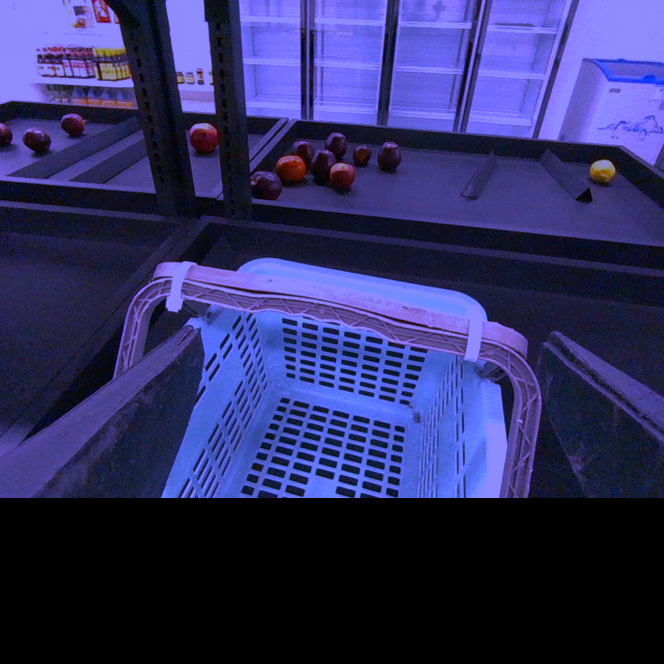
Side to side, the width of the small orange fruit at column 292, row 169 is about nine centimetres.
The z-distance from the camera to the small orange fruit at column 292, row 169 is one hundred twenty-three centimetres.
